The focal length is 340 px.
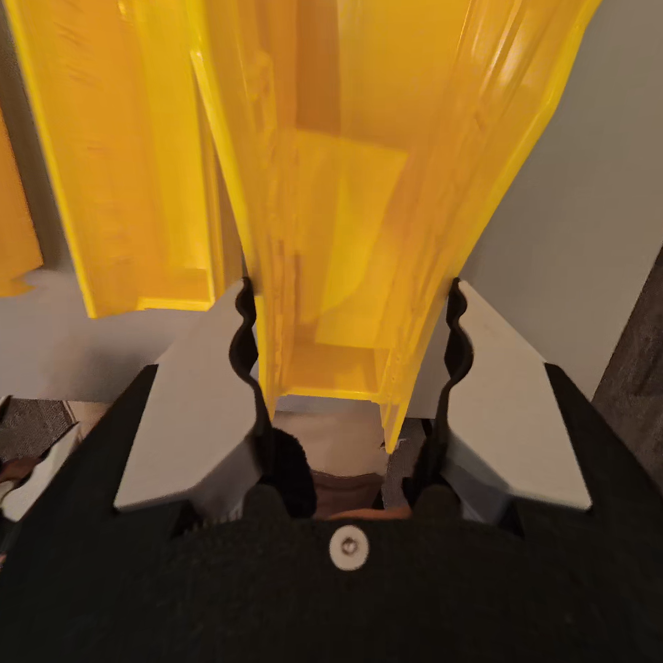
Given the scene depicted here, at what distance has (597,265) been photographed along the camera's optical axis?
38.5 centimetres

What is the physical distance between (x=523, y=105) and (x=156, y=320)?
44.6cm

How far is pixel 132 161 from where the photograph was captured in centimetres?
31.6

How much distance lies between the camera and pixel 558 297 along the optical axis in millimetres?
406

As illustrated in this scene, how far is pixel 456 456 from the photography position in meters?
0.069

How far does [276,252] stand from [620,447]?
0.508 ft

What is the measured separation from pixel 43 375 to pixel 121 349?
0.394 ft

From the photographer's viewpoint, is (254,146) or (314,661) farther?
(254,146)

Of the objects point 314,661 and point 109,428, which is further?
point 109,428

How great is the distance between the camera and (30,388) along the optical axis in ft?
1.643

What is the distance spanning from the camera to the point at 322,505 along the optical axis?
2.023 feet

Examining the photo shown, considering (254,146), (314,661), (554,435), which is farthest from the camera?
(254,146)

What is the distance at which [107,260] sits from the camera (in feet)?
1.003

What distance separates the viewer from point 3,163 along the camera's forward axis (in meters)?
0.351

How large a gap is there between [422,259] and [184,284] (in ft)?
0.917

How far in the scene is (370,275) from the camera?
0.262m

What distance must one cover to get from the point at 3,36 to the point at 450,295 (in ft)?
1.539

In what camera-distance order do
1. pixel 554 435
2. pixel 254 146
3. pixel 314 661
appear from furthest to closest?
pixel 254 146, pixel 554 435, pixel 314 661

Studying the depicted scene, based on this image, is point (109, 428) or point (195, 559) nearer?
point (195, 559)

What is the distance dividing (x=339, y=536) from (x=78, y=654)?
0.109 feet

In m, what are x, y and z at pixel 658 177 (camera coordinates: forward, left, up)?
(0.337, -0.360, 0.170)

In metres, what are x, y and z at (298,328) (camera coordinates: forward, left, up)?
(0.284, 0.026, 0.004)

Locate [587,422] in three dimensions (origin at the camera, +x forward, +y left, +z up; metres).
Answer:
(0.070, -0.055, -0.019)
